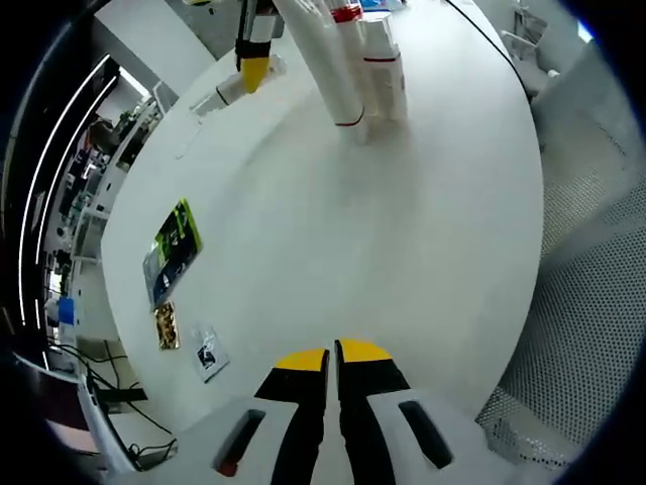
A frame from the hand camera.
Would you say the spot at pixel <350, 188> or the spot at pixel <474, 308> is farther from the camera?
the spot at pixel <350, 188>
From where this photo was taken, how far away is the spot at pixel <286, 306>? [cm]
17.4 cm
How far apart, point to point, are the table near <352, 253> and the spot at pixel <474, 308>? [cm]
10.7 cm
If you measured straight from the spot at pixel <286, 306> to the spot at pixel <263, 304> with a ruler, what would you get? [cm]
2.3 cm
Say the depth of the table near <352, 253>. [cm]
17.0 cm
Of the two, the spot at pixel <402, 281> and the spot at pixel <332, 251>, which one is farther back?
the spot at pixel <332, 251>
